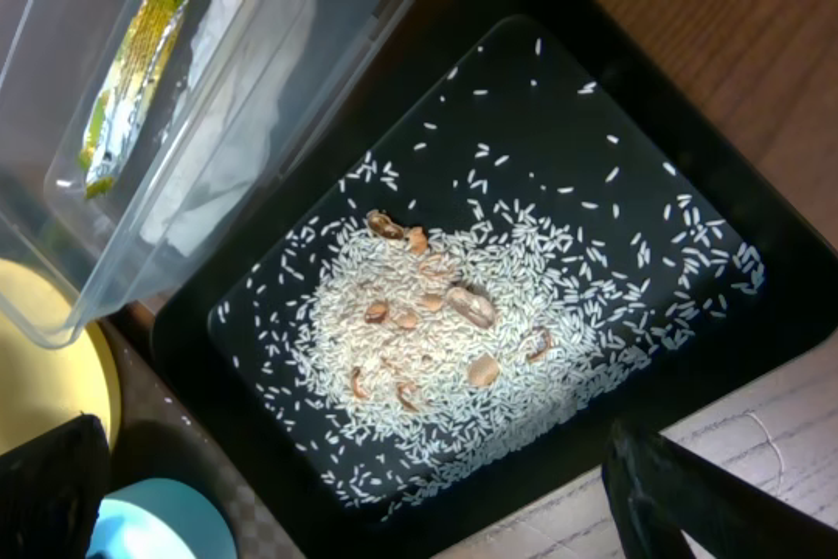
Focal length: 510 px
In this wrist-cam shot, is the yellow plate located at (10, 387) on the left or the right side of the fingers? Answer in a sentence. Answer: Relative to the end effector, the yellow plate located at (10, 387) falls on the left.
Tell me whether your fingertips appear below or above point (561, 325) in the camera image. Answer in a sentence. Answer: In the camera image, the fingertips are below point (561, 325).
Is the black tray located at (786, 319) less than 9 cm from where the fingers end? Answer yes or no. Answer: no
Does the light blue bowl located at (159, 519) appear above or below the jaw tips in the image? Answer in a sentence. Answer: The light blue bowl located at (159, 519) appears below the jaw tips in the image.
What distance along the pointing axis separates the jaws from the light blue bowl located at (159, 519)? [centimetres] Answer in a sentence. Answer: Looking down the gripper's axis, the fingertips are behind the light blue bowl located at (159, 519) by 13.6 cm.
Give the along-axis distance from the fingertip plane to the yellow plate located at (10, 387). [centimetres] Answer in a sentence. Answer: The along-axis distance from the fingertips to the yellow plate located at (10, 387) works out to 23.6 cm.
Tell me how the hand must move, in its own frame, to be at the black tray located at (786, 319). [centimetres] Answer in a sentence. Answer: In the end effector's own frame, reaching the black tray located at (786, 319) takes a move of 17.6 cm to the right, 2.8 cm down and 10.6 cm forward.
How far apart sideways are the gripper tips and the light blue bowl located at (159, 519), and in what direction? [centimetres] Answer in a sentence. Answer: The side offset from the fingertips to the light blue bowl located at (159, 519) works out to 11.2 cm to the left.
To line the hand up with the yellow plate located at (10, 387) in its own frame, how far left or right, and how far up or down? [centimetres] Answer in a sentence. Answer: To center the yellow plate located at (10, 387) on the tool axis, the gripper moves 25.9 cm to the left and 16.2 cm down.
